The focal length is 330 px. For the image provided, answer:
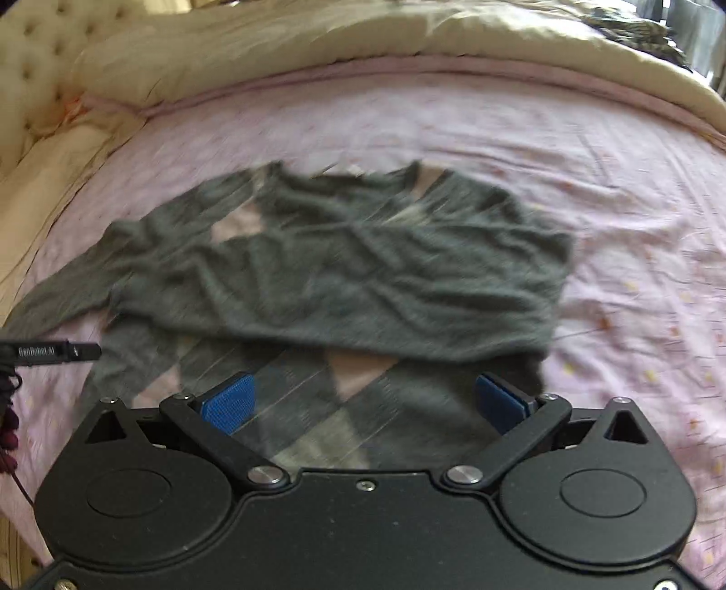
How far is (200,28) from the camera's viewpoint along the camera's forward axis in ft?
2.23

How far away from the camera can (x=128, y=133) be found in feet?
1.93

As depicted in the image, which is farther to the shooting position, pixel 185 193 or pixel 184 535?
pixel 185 193

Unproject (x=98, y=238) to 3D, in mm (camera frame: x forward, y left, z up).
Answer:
(378, 395, 85)

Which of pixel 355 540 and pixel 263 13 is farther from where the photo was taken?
pixel 263 13

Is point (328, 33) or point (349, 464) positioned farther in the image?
point (328, 33)

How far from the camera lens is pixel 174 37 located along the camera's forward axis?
61.9 centimetres

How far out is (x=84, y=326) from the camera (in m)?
0.29

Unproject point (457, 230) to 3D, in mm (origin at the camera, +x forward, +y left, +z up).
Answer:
(280, -77, 57)

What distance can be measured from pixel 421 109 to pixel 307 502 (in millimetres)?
494

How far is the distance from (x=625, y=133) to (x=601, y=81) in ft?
0.55

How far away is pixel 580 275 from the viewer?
259 mm

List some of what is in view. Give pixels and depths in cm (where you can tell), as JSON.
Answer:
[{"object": "dark garment", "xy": [635, 27]}, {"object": "cream duvet", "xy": [317, 41], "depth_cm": 48.9}, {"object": "grey knit sweater", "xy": [344, 268], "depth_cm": 27.3}, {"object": "pink patterned bed sheet", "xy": [625, 191], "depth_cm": 30.0}, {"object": "tufted headboard", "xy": [32, 76]}]

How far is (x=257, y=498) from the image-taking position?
50mm

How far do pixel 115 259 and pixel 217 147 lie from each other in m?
0.23

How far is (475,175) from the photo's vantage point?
33.6cm

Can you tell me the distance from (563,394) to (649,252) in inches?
7.65

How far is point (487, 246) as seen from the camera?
0.883 ft
